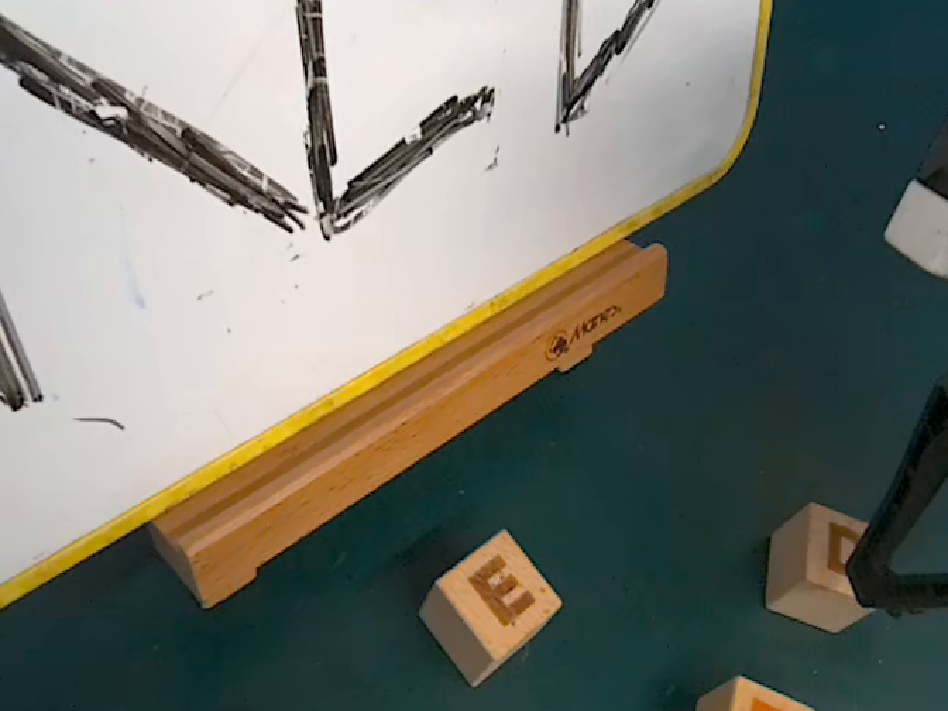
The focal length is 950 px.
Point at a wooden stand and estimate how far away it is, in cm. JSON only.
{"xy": [301, 484], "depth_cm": 25.5}
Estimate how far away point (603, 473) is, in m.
0.347
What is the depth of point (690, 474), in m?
0.357
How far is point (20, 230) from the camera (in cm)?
19.2
